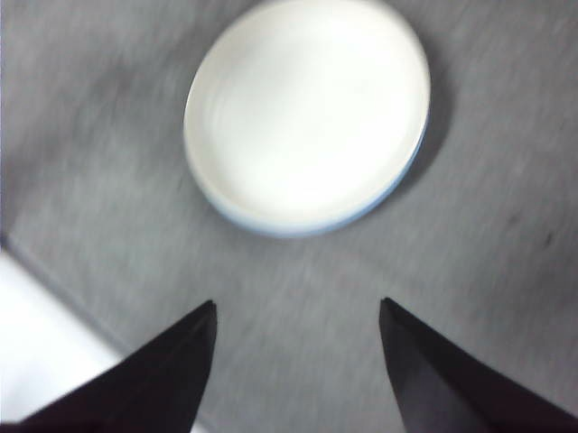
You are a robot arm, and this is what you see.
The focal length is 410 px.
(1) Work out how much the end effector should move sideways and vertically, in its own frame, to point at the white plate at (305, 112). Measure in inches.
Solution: right: 0.3; up: 1.1
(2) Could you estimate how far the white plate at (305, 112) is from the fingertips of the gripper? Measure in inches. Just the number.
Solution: 10.0
